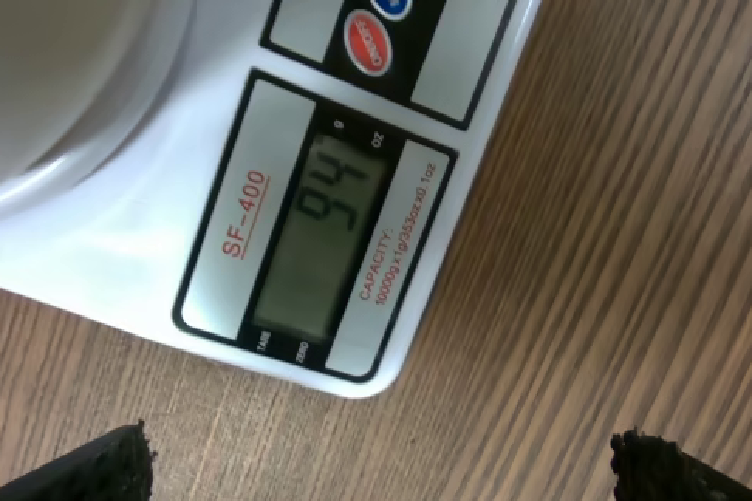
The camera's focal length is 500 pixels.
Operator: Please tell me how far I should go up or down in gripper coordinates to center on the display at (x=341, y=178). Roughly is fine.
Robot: 4 cm up
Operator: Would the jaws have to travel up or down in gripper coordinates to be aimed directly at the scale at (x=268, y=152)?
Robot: up
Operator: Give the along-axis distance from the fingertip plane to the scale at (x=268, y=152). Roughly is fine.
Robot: about 5 cm
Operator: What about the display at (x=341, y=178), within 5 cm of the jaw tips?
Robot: no
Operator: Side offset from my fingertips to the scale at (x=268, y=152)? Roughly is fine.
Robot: 3 cm to the left
